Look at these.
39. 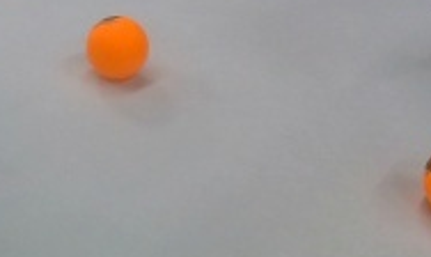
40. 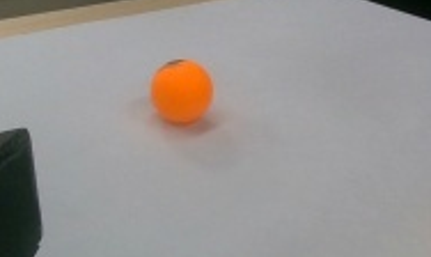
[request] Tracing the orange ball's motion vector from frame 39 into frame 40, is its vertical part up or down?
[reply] down
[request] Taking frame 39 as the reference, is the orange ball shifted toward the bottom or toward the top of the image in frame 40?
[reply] toward the bottom
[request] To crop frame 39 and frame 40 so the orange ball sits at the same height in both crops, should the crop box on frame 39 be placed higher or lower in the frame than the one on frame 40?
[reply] higher
